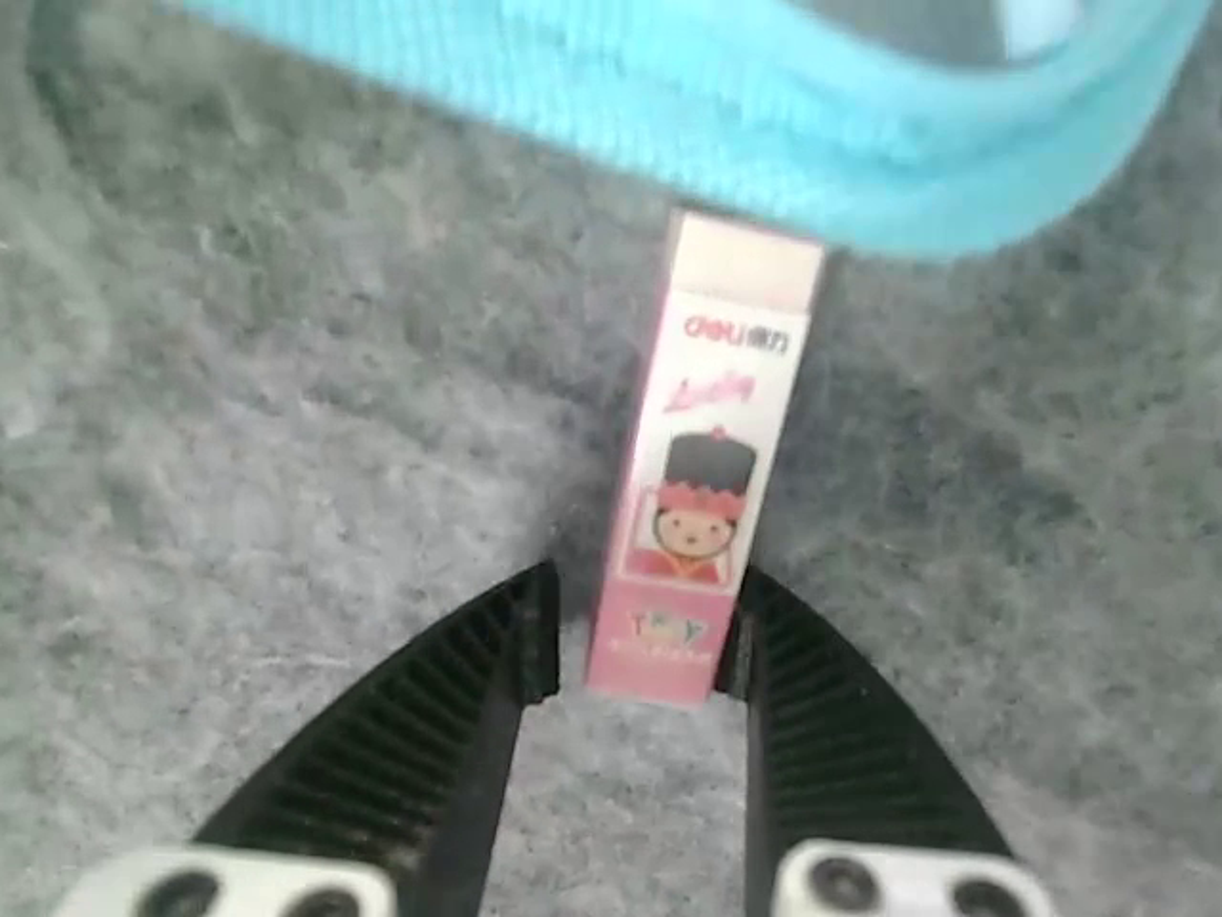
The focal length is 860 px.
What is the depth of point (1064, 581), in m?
0.120
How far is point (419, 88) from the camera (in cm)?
9.8
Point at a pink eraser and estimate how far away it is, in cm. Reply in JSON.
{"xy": [739, 291], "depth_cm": 9.5}
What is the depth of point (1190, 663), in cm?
12.4
